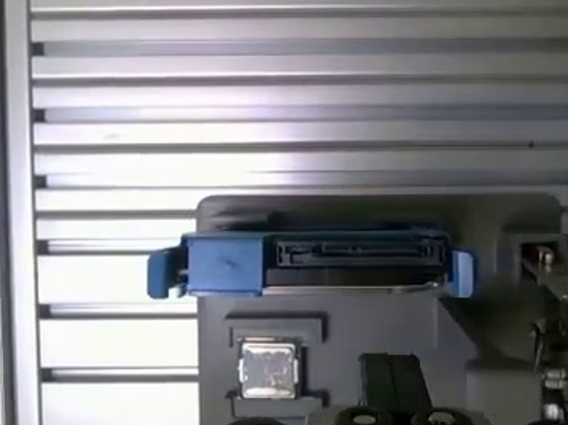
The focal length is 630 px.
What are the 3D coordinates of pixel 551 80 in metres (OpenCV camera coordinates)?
(0.159, -0.079, 0.359)

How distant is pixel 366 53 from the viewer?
0.369 metres

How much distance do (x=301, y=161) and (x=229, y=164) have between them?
0.043 metres

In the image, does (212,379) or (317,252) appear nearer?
(317,252)

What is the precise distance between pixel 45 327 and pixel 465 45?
306 millimetres

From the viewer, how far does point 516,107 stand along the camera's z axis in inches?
14.28

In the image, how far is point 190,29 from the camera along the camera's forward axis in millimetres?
378

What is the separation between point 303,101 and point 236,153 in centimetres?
5.1

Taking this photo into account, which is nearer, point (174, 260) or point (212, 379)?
point (174, 260)

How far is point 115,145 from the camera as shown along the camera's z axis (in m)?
0.388

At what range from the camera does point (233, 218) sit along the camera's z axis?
377 mm

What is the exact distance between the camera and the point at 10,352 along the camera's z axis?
405 millimetres

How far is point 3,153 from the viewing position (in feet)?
1.307

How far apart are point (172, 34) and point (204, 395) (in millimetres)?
217

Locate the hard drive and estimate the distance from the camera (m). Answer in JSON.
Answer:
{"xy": [311, 265], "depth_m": 0.226}

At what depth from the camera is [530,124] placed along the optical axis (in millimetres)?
363

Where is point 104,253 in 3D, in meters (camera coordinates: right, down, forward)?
(-0.108, 0.025, 0.393)
